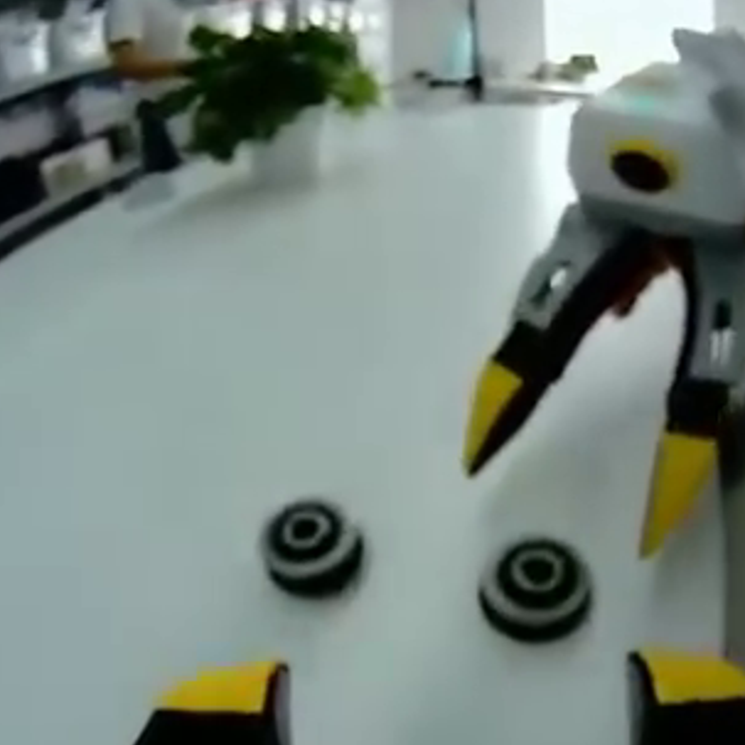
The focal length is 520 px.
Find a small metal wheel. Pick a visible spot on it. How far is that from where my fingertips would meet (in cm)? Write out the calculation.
Where the fingertips would meet: at (462, 664), depth ≈ 11.6 cm
Small metal wheel: at (534, 591), depth ≈ 17.9 cm
Forward = object depth - fingertip depth = 17.9 - 11.6 = 6.3 cm
Right of the fingertips ≈ 2.8 cm
Down from the fingertips ≈ 0.3 cm
Total distance = sqrt(forward^2 + right^2 + down^2) = sqrt(6.3^2 + 2.8^2 + 0.3^2) = 6.9 cm
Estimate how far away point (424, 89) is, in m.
1.81
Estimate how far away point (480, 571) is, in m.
0.19
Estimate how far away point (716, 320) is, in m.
0.18
